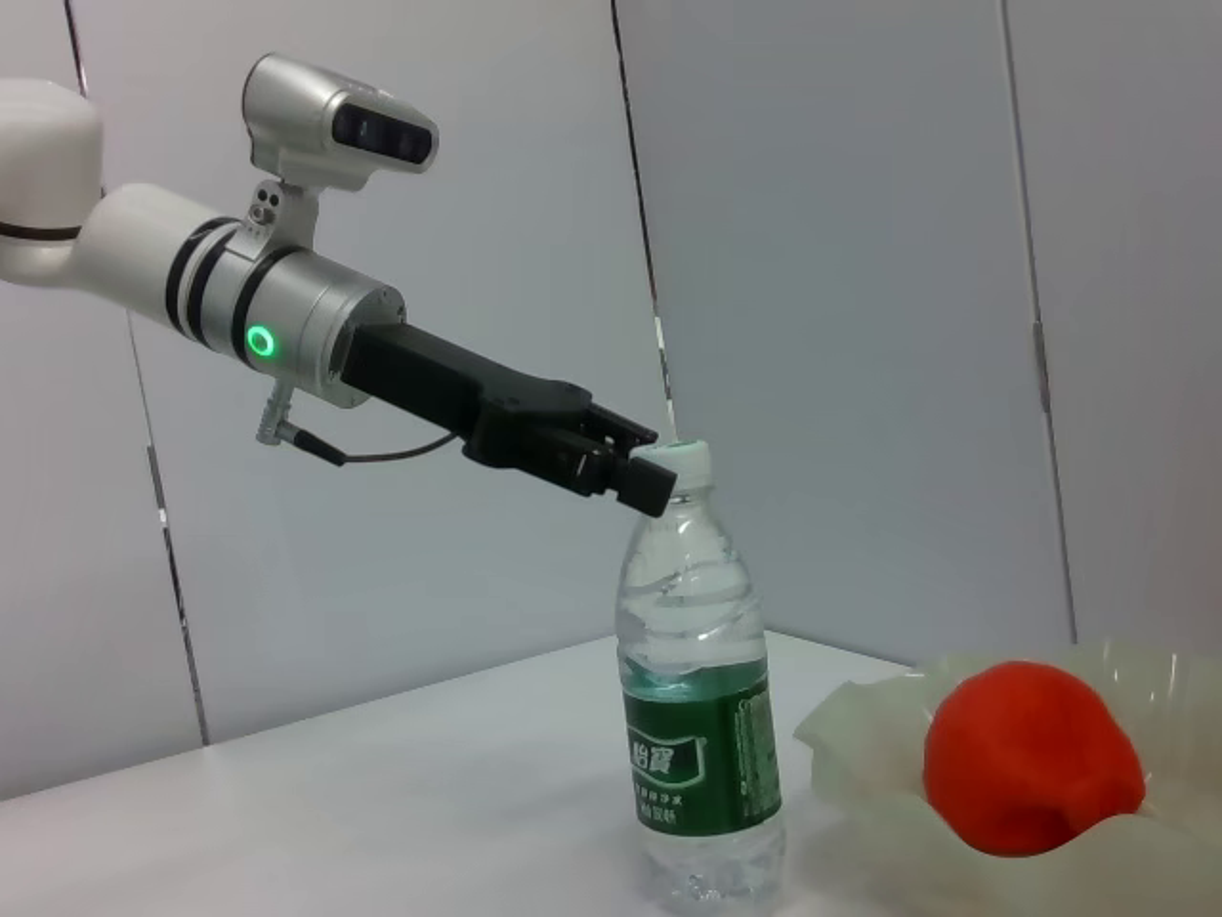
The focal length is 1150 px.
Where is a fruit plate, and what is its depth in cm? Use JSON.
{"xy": [1142, 864], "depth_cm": 36.9}
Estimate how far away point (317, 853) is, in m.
0.59
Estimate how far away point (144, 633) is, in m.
0.80
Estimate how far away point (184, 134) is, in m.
0.80
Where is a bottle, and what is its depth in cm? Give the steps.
Location: (694, 658)
Opposite edges: (625, 689), (766, 674)
Apparent size = sqrt((766 - 625)**2 + (689 - 674)**2) = 142 px
Physical size ~ 5.6 cm
Depth = focal length * physical size / apparent size = 1150 * 5.6 / 142 = 45.4 cm
